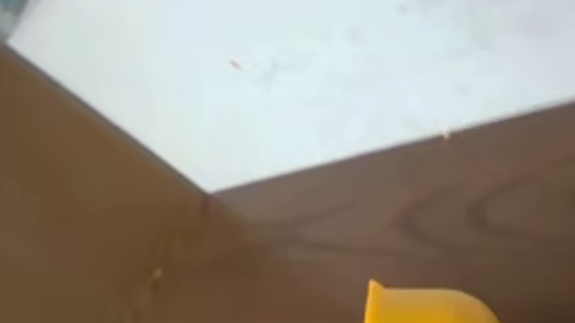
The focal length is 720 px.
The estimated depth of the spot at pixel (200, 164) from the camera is 1.032 m.
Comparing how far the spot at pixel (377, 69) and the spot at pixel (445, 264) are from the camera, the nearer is the spot at pixel (445, 264).
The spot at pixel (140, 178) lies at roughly 1.074 m from the camera.
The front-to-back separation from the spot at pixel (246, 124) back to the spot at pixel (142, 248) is 0.185 m.
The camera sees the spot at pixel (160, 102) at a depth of 0.931 m.
